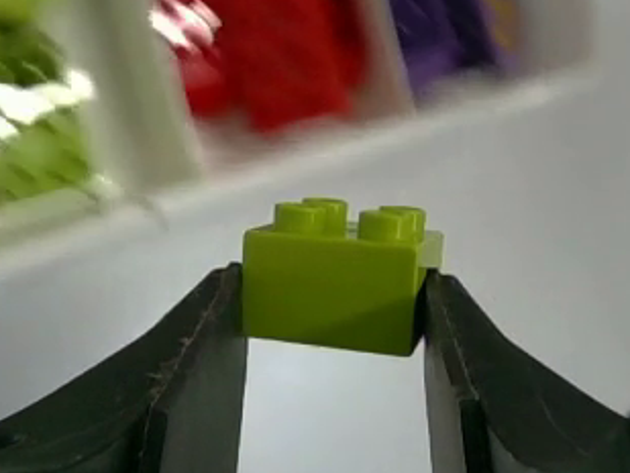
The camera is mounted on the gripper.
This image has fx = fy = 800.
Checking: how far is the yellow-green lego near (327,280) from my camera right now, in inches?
About 5.5 in
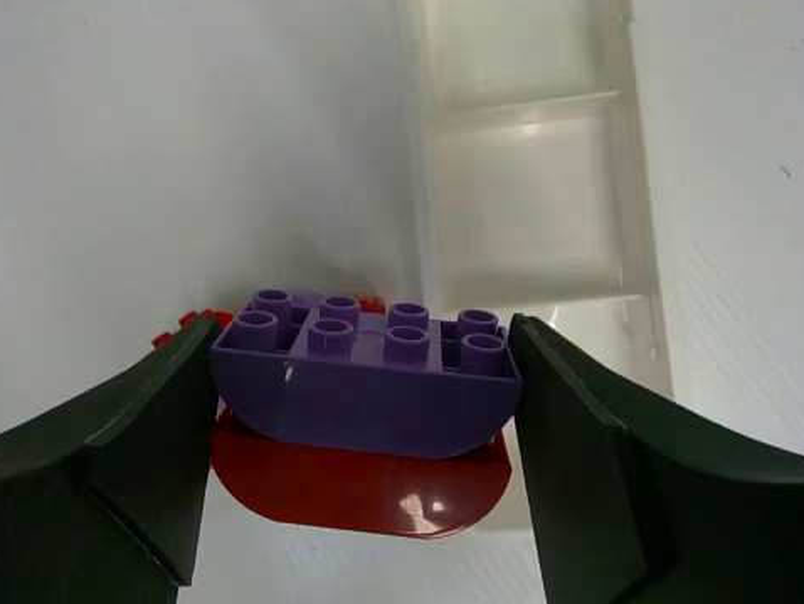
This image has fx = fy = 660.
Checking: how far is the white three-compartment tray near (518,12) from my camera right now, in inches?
About 12.9 in
